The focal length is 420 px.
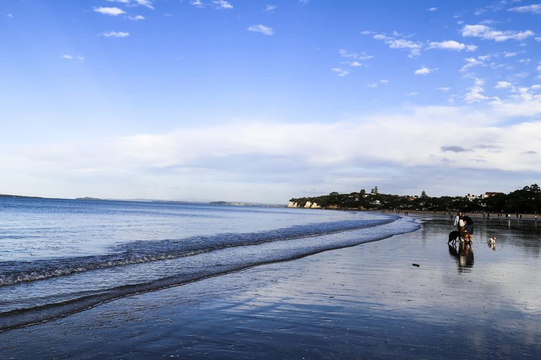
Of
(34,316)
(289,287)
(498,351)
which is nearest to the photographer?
(498,351)

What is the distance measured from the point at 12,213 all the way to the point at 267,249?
60.0 meters

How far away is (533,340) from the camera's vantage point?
807 cm

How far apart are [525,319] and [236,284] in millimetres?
8096

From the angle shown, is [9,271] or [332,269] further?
[332,269]

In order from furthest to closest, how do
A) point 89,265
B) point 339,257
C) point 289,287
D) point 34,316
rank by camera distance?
point 339,257 > point 89,265 > point 289,287 > point 34,316

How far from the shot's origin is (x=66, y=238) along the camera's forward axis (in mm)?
28462

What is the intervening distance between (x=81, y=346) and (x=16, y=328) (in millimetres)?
2138

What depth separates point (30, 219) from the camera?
53.4m

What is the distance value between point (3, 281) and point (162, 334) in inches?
323

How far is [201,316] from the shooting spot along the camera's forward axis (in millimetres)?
9652

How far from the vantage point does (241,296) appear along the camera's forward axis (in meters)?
12.0

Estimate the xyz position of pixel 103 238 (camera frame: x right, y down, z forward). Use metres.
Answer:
(-12.38, 4.37, 30.15)

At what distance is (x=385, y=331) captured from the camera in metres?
8.49

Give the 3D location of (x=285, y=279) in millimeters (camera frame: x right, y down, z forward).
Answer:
(498, 3582, 15006)

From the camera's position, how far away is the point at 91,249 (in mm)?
22556

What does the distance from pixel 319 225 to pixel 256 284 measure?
44592 mm

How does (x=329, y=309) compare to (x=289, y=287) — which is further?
(x=289, y=287)

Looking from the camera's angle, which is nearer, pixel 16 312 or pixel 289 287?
pixel 16 312

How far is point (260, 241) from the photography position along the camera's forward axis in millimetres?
30951

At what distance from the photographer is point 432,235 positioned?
40.7 meters

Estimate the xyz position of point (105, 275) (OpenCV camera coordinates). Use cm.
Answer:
(-605, 354, 1491)

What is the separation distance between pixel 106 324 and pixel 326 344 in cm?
463
